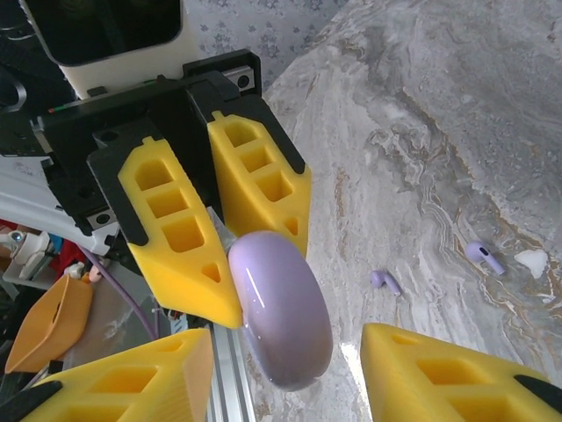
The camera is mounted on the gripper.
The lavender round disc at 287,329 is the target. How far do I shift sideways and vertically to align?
right: 0.0 cm, up: 1.0 cm
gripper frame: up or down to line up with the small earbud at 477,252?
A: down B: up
A
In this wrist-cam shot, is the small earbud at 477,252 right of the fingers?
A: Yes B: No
A
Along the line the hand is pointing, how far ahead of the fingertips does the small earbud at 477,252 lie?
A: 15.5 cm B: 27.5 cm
A
